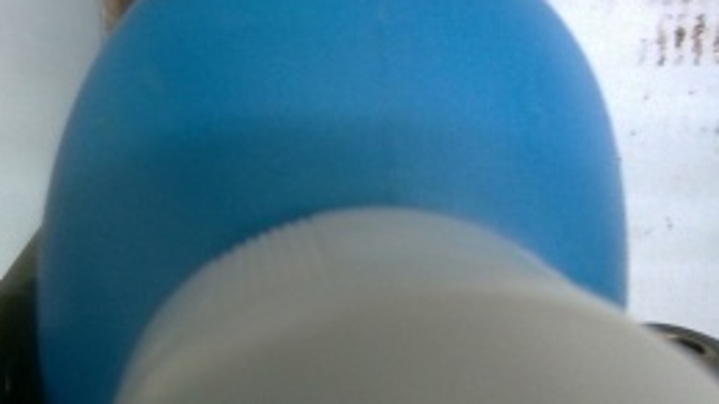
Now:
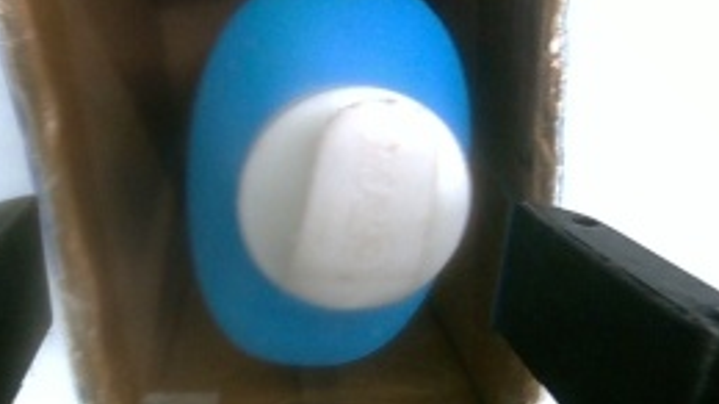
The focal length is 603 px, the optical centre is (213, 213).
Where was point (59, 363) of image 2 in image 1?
hidden
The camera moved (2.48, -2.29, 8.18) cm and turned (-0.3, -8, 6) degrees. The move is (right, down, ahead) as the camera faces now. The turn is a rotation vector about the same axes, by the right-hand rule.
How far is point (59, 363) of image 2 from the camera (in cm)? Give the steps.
Same point in image 1: hidden, so can't triangulate
Depth by eye ~ 33.6 cm
